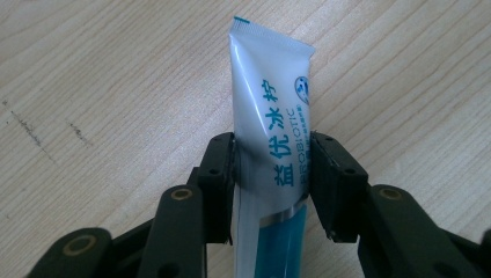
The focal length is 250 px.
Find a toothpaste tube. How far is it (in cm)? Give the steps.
Pixel: (270, 57)
Opposite edges: (237, 147), (308, 147)
Size in the image = 308 − 237 = 71 px
True size ≈ 2.3 cm
Distance = focal length × true size / size in the image = 250 × 2.3 / 71 = 8.1 cm
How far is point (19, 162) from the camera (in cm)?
13.2
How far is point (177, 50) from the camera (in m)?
0.120
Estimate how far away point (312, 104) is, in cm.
11.7
